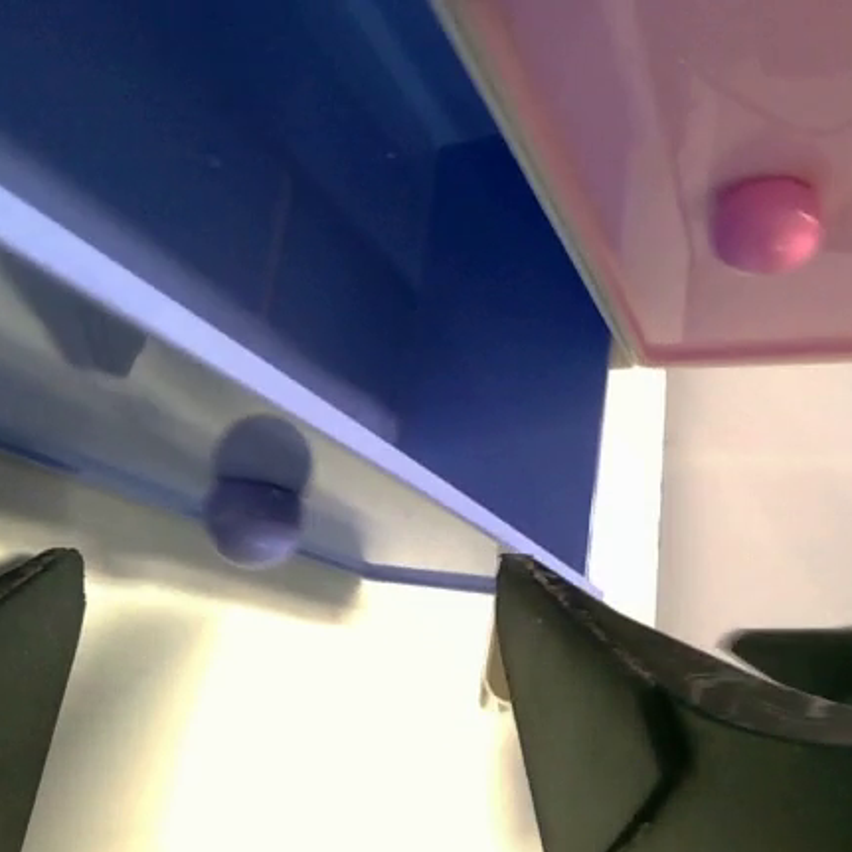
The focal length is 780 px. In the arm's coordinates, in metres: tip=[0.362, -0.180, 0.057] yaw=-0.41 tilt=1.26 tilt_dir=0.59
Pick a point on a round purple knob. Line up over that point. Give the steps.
Round purple knob: at (255, 518)
Where the gripper would land: (121, 561)
Error right in the image ≈ -0.008 m (as if seen from straight overhead; perspective puts the point's pixel right of the landing spot)
Error up in the image ≈ 0.009 m
Image right, in the arm's axes = (cos(yaw), sin(yaw)) = (cos(-0.41), sin(-0.41)) = (0.917, -0.399)
Image up, in the arm's axes = (-sin(yaw), cos(yaw)) = (0.399, 0.917)
Move = error right × image right + error up × image up = -0.008 × (0.917, -0.399) + 0.009 × (0.399, 0.917) = (-0.004, 0.011) m
Target = tip + move = (0.362, -0.180) + (-0.004, 0.011) = (0.358, -0.169) m
Distance to move = √((-0.004)² + 0.011²) = 0.012 m
Lined up to begin with (within 0.02 m)? 0.012 < 0.02, so yes
